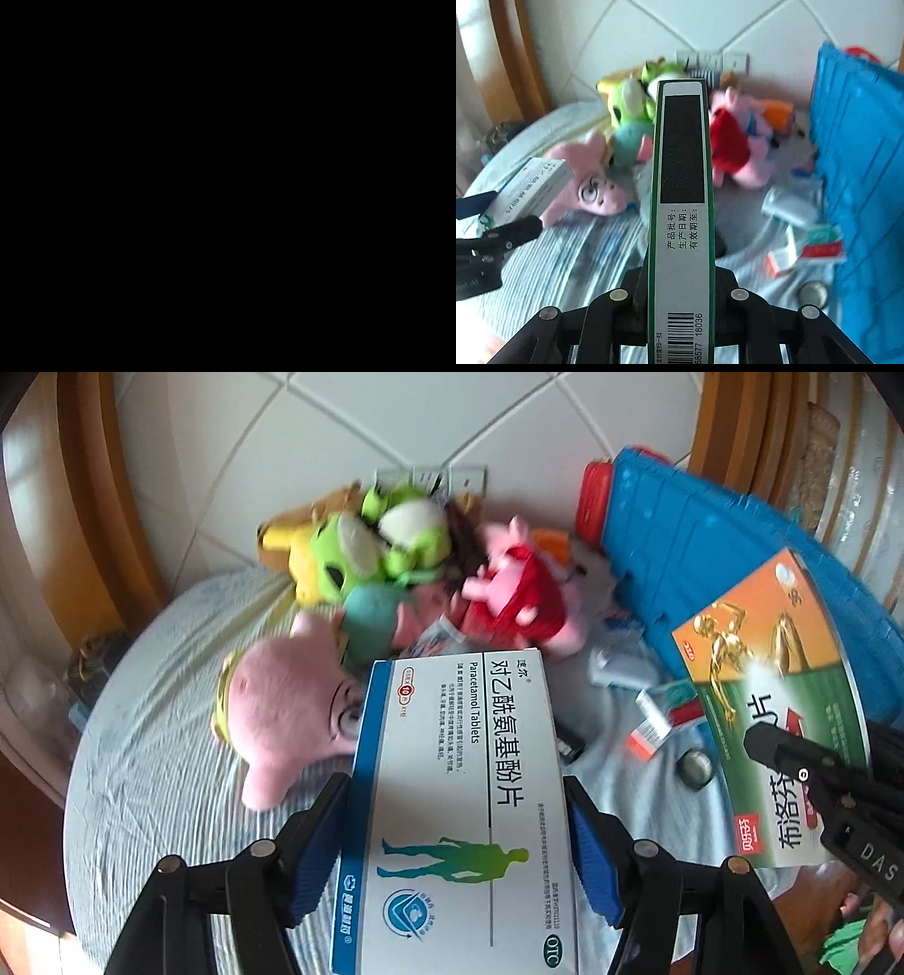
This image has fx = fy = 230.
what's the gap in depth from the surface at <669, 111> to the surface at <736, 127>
33.3 centimeters more distance.
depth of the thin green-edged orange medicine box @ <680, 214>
Around 6.9 centimeters.
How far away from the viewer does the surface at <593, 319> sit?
Maybe 6.0 centimeters.
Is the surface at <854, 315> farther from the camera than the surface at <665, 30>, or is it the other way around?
Farther: the surface at <665, 30>
